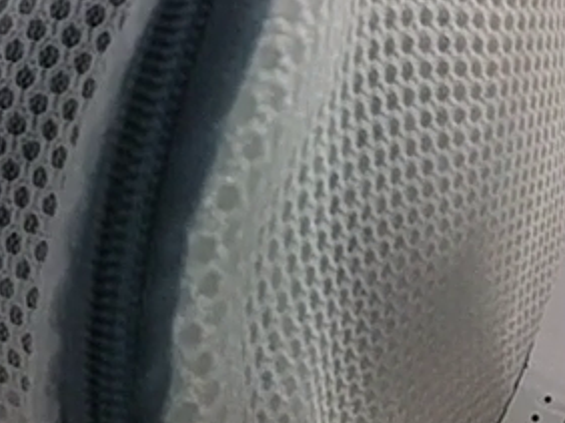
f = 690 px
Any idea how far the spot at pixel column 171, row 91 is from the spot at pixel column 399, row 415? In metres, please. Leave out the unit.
0.079

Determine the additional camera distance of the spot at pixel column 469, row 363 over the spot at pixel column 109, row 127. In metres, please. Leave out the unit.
0.069

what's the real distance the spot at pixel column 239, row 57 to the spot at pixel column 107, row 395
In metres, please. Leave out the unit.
0.036

